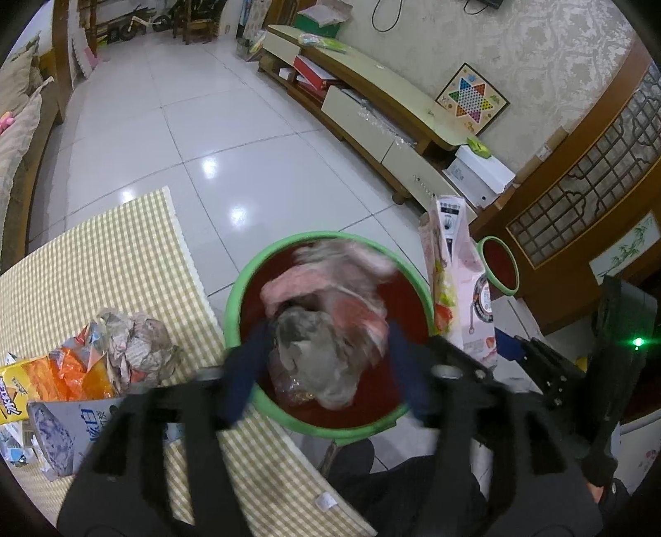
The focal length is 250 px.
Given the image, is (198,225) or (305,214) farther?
(305,214)

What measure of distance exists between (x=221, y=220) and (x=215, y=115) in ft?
2.31

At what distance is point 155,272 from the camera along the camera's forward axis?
0.792 feet

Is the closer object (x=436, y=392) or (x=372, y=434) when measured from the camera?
(x=436, y=392)

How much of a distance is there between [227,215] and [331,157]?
1.920 ft

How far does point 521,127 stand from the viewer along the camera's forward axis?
31.79 inches

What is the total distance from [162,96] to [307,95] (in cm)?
90.8

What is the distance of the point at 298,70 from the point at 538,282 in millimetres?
1748

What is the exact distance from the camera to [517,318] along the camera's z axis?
40.94 inches

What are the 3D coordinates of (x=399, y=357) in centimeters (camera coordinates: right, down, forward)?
(2.9, 4.0, 9.6)

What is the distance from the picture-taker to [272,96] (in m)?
1.29

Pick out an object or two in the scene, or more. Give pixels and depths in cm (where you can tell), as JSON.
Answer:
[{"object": "low cabinet", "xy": [393, 103], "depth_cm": 87.1}, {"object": "orange wrapper", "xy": [70, 371]}, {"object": "blue-white carton", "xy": [74, 430]}, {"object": "checked cloth", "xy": [103, 256]}, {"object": "crumpled paper wad", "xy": [322, 359]}]

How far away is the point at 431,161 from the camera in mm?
919

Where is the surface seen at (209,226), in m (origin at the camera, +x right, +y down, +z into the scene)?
(-0.397, -0.109, 0.774)

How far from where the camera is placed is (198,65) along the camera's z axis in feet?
4.41

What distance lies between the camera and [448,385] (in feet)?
0.23

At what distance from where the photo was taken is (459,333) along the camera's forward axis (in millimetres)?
156

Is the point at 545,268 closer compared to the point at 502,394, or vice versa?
the point at 502,394
